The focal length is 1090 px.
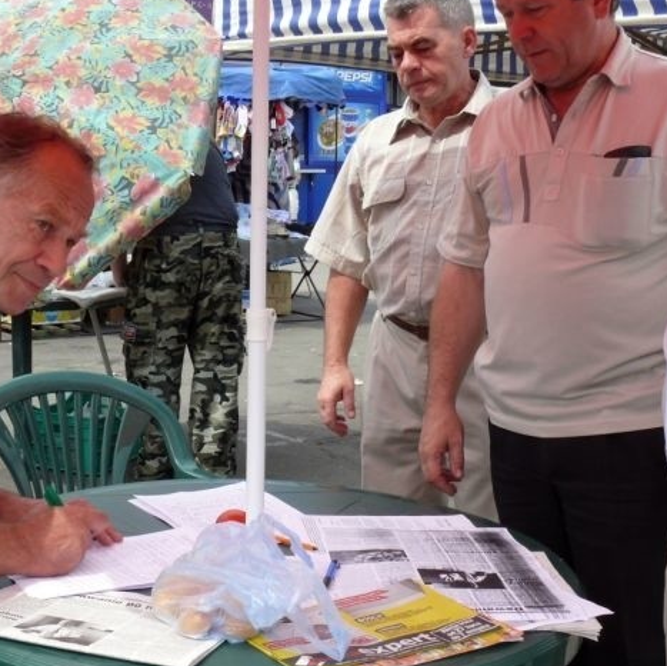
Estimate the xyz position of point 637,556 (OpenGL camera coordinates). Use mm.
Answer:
(660, -485, -2363)

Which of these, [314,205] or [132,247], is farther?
[314,205]

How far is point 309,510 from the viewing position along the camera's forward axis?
2.29 metres

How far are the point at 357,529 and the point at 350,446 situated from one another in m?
4.27

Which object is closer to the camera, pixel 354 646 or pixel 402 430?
pixel 354 646

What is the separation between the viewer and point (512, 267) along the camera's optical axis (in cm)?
248

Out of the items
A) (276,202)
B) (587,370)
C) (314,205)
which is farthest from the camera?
(314,205)

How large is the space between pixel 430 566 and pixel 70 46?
11.3ft

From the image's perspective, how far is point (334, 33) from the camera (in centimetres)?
606

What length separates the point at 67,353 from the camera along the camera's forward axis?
8829 millimetres

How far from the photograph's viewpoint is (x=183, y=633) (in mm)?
1601

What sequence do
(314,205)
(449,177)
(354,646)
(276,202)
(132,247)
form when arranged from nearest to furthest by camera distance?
(354,646)
(449,177)
(132,247)
(276,202)
(314,205)

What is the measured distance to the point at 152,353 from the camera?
498 centimetres

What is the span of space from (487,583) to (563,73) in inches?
47.2

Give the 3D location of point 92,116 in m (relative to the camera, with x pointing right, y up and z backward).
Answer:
(-1.02, 0.92, -4.64)

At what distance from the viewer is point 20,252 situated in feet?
6.40

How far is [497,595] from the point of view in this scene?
1801 millimetres

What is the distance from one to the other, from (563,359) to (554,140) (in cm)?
51

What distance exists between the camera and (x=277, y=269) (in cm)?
1106

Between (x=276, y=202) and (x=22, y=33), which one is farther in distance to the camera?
(x=276, y=202)

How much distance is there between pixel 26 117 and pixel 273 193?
37.1 feet

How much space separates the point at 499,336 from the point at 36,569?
1.19m

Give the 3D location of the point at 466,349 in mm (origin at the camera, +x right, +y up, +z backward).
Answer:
(335, -41, -2746)
